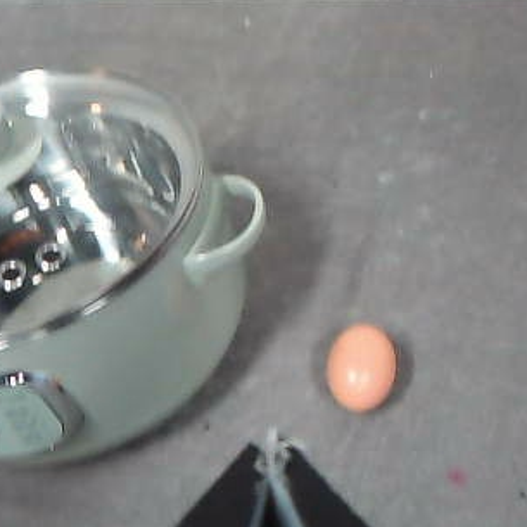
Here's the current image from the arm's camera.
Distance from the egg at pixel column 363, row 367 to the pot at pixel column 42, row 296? It comes to 0.240 m.
